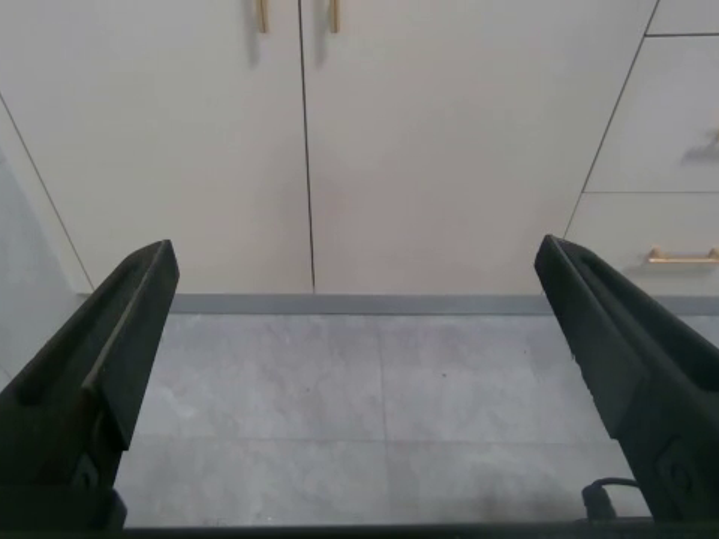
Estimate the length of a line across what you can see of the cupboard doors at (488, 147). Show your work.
True size ≈ 40.5 cm
Opposite edges: (309, 147), (596, 147)
Apparent size = 596 - 309 = 287 px
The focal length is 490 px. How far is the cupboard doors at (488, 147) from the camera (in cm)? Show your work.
Depth = focal length · true size / apparent size = 490 · 40.5 / 287 = 69.1 cm
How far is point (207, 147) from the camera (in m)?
0.699
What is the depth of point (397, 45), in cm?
59.1
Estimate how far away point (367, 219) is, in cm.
78.5
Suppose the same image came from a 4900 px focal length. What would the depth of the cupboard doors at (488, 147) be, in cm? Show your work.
Depth = focal length · true size / apparent size = 4900 · 40.5 / 287 = 691.5 cm
